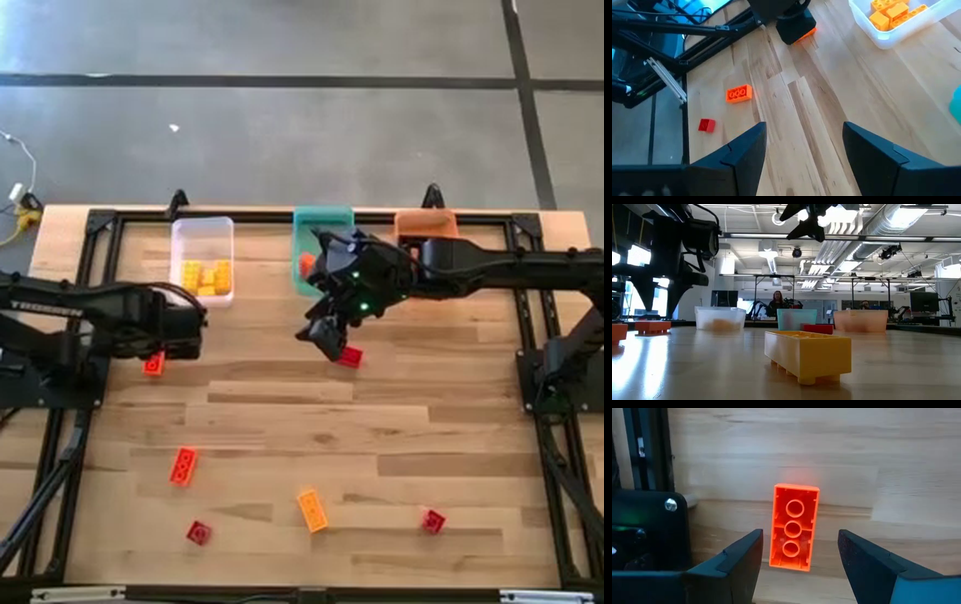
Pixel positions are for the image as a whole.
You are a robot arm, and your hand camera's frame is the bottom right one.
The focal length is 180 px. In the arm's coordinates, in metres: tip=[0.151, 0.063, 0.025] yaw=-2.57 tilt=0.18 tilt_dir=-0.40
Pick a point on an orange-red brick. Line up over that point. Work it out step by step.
Orange-red brick: pixel (795, 525)
Spot straight below the gripper: (804, 526)
Offset right in the picture ≈ -0.008 m
Offset up in the picture ≈ 0.001 m
Picture right, in the arm's axes = (cos(yaw), sin(yaw)) = (cos(-2.57), sin(-2.57)) = (-0.841, -0.541)
Picture up, in the arm's axes = (-sin(yaw), cos(yaw)) = (0.541, -0.841)
Move = offset right × picture right + offset up × picture up = -0.008 × (-0.841, -0.541) + 0.001 × (0.541, -0.841) = (0.007, 0.003) m
New position = tip + move = (0.151, 0.063) + (0.007, 0.003) = (0.158, 0.066) m
Distance to move = √(0.007² + 0.003²) = 0.008 m
Lined up to begin with (within 0.02 m)? 0.008 < 0.02, so yes
